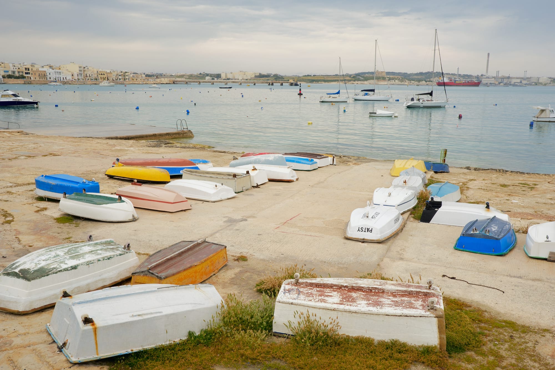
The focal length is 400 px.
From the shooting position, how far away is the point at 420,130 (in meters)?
42.5

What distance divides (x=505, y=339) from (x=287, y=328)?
9.05 ft

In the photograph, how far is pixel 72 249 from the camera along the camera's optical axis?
6.49m

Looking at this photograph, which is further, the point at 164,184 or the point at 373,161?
the point at 373,161

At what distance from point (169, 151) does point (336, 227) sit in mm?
14089

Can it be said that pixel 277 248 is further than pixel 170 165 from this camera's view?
No

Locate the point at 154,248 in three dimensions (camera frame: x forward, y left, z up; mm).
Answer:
(8000, 2458, -1278)

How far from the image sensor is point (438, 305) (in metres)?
4.76

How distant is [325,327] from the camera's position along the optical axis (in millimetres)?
4781

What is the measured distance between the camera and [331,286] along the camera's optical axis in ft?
17.8

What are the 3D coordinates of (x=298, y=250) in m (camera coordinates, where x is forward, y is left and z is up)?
(8.16, -0.43, -1.34)

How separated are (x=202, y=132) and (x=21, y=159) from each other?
2147 cm

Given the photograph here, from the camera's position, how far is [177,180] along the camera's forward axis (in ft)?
43.4

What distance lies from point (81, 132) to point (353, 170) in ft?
77.1

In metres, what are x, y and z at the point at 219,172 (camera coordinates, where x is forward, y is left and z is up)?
(13.77, 1.98, 0.43)

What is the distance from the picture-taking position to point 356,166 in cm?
1828

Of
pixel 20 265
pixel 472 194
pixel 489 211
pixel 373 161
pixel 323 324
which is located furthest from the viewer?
pixel 373 161

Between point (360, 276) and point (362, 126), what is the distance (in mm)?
39101

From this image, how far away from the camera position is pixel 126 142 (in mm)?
24750

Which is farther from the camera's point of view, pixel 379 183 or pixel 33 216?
pixel 379 183

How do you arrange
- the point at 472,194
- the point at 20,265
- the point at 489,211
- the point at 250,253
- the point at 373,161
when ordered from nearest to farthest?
the point at 20,265
the point at 250,253
the point at 489,211
the point at 472,194
the point at 373,161

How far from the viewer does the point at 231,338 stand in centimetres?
488

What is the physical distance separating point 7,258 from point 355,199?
899cm
